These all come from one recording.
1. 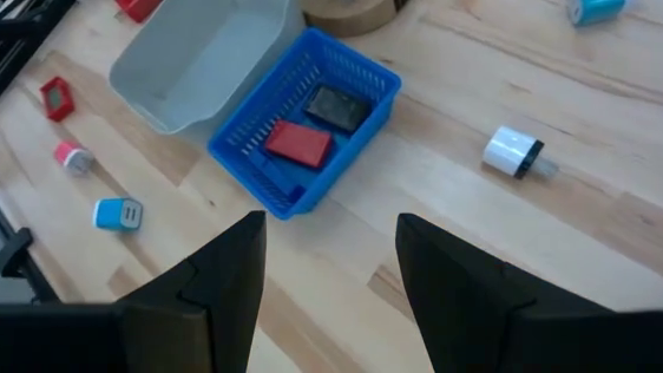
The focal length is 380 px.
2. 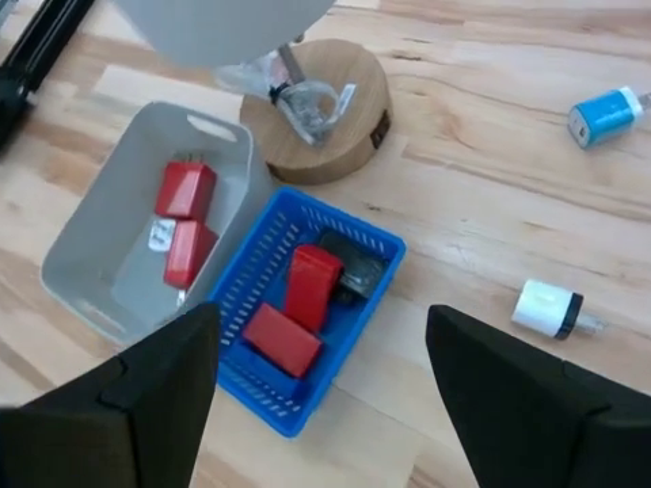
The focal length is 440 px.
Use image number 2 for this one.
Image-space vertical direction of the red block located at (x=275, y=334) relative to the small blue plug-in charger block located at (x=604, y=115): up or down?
down
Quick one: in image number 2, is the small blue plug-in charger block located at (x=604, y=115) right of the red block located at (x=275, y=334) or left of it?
right
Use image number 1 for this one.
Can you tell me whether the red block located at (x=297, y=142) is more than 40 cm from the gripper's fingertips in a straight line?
no
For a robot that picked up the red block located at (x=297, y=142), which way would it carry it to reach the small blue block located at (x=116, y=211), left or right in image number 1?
left
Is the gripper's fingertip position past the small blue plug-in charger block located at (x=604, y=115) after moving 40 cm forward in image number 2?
yes
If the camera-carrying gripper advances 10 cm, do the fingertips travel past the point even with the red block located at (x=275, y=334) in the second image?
no
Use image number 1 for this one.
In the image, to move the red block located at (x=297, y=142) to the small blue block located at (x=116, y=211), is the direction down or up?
down
